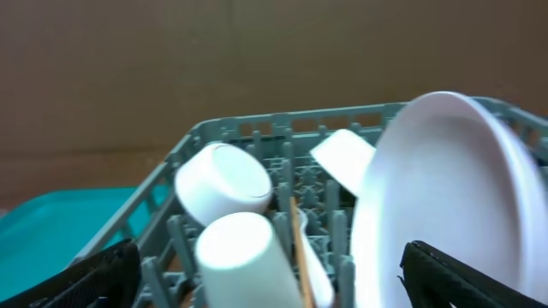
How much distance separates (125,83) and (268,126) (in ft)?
1.195

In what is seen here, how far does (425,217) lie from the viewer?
21.4 cm

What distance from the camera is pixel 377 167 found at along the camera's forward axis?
0.864ft

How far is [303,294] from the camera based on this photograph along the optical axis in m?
0.247

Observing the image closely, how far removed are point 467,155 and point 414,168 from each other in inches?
2.23

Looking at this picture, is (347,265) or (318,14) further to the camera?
(318,14)

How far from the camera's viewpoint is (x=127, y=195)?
48.9 centimetres

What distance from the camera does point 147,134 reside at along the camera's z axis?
678 millimetres

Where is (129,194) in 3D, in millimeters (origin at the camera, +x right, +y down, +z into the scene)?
(-250, 74, 488)

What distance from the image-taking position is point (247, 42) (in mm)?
556

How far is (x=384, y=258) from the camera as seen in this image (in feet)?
0.822

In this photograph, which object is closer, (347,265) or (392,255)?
(347,265)

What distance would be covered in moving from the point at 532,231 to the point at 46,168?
856 millimetres

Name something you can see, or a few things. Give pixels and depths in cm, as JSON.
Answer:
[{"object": "cup", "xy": [253, 257], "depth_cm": 17.5}, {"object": "stick", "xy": [300, 249], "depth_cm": 27.5}, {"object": "plate", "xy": [445, 197], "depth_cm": 19.6}]

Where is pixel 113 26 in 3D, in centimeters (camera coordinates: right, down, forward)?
(-32.9, -26.2, 57.3)

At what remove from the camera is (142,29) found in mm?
567

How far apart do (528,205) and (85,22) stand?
738 millimetres

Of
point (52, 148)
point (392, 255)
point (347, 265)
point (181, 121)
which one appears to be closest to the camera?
point (347, 265)
